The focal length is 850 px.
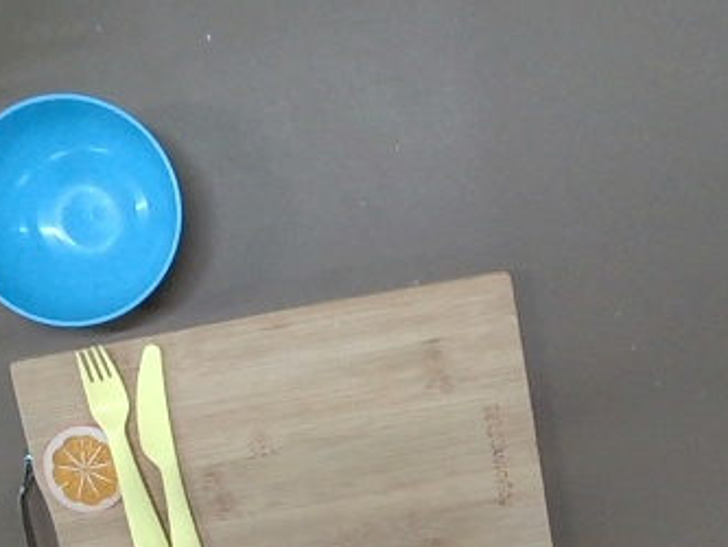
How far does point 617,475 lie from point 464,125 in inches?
10.01

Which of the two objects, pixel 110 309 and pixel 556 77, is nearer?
pixel 110 309

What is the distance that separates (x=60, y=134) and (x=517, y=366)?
1.048 feet

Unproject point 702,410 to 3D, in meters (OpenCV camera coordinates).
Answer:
(0.228, 0.092, 0.567)

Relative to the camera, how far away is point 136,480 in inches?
21.12

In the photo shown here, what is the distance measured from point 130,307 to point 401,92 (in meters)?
0.22

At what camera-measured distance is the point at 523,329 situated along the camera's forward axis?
56.3cm

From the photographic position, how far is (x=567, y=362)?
1.852 feet

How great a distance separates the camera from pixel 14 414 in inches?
21.72

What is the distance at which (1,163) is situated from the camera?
0.51 meters

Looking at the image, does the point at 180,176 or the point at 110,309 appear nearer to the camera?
the point at 110,309

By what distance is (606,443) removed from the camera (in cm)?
56.6

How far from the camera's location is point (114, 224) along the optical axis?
539mm

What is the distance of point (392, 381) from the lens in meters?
0.55

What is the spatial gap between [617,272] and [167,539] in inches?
13.57

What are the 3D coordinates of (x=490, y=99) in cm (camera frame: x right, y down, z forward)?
(8.1, -11.0, 56.1)

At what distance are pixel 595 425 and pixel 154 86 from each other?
1.194 ft

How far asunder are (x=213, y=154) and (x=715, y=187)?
0.33 metres

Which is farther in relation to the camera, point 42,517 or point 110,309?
point 42,517

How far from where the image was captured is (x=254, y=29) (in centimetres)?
55.5

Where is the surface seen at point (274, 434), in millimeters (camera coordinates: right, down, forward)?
(-59, 105, 544)
